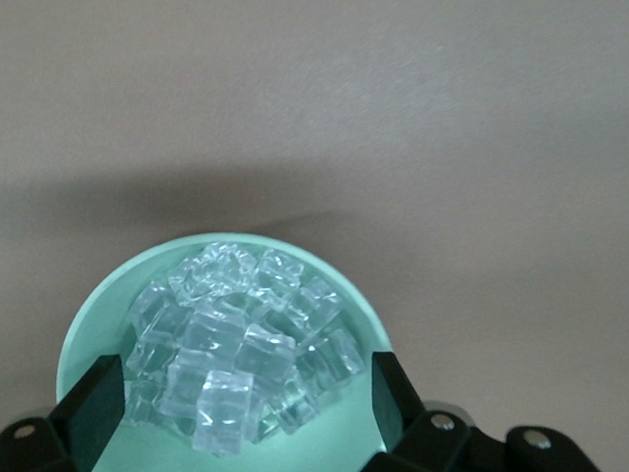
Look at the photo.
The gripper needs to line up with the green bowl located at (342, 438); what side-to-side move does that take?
Right by 4.1 cm.

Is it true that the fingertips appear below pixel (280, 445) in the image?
No.

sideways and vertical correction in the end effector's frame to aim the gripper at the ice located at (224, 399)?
Left by 1.3 cm, down by 3.4 cm.

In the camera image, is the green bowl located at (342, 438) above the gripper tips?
No.

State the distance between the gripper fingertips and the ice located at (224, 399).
4.8 cm.

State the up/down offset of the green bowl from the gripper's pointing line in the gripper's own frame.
Down by 4.8 cm.

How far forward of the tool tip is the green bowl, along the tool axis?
2.3 cm.

